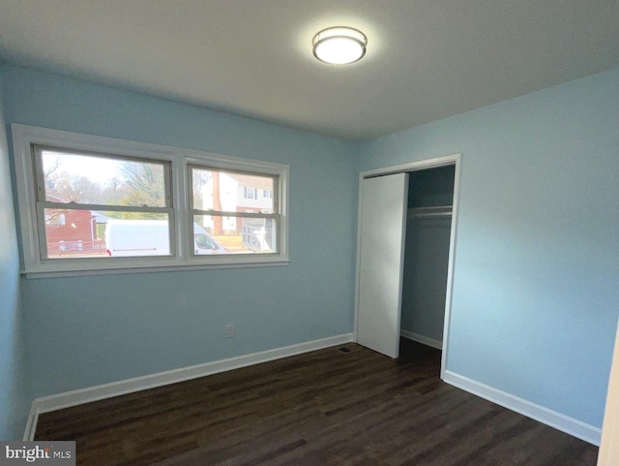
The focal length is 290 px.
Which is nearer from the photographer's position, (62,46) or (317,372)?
(62,46)

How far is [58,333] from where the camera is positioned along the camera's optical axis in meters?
2.18

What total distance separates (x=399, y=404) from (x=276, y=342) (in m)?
1.40

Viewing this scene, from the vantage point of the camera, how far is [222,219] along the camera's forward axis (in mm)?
2930

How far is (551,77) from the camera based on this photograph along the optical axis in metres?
2.00

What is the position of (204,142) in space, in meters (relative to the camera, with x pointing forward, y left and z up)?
(2.69, 0.98, 0.84)

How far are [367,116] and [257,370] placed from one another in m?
2.75

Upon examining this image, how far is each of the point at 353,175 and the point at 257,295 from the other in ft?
6.19

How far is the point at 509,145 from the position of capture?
235 centimetres

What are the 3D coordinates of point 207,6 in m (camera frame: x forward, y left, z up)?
(1.43, 0.51, 1.12)

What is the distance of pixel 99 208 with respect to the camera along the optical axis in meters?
2.31

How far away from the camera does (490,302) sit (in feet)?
8.10

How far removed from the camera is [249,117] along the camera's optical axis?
9.45ft

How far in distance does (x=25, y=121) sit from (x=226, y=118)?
1.45m

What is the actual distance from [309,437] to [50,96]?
3052 mm

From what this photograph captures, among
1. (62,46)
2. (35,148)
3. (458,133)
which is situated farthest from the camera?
(458,133)

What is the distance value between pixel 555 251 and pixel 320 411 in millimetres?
2157

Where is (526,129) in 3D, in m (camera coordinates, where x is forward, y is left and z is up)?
(2.25, -1.70, 0.81)

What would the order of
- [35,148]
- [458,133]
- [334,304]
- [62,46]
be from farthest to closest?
[334,304], [458,133], [35,148], [62,46]

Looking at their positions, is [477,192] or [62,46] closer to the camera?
[62,46]

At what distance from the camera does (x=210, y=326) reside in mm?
2795

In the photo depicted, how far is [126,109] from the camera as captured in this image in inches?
91.9
